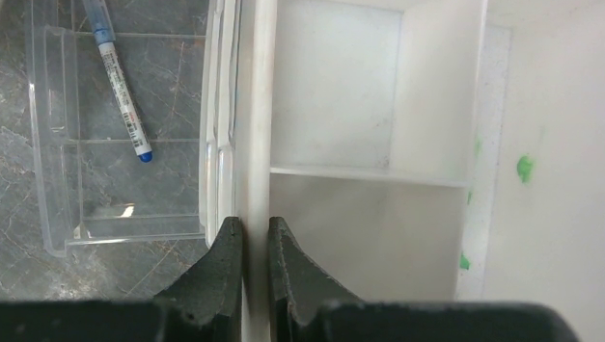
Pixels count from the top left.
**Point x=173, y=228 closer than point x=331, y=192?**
no

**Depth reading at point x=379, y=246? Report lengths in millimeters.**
246 millimetres

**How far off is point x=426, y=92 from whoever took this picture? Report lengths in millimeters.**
239 millimetres

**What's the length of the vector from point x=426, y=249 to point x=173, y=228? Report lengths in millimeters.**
206 millimetres

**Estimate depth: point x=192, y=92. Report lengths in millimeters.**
337 millimetres

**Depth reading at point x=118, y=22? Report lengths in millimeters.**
314 millimetres

